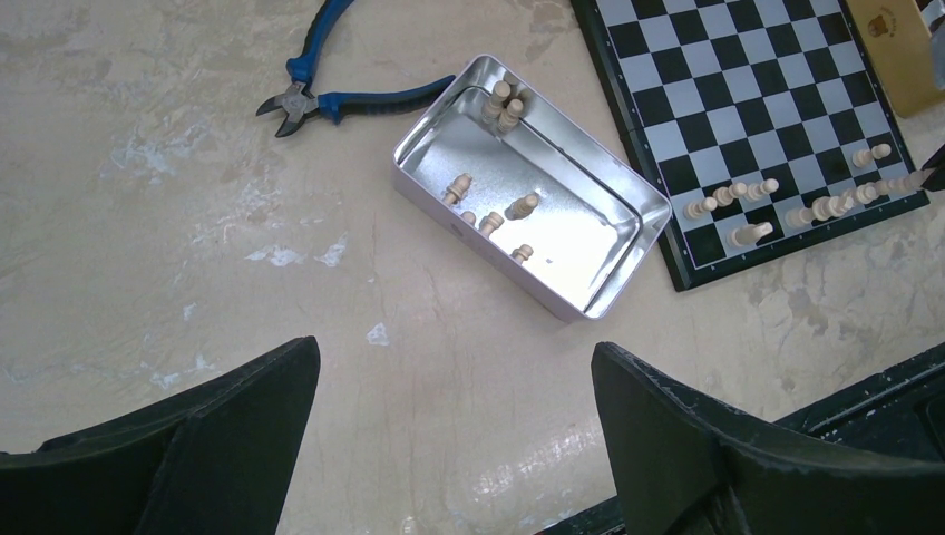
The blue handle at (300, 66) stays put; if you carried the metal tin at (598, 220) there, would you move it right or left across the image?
Left

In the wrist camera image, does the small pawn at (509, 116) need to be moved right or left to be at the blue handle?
Left

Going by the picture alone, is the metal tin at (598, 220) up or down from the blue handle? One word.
Down

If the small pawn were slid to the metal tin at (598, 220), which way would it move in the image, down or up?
Down

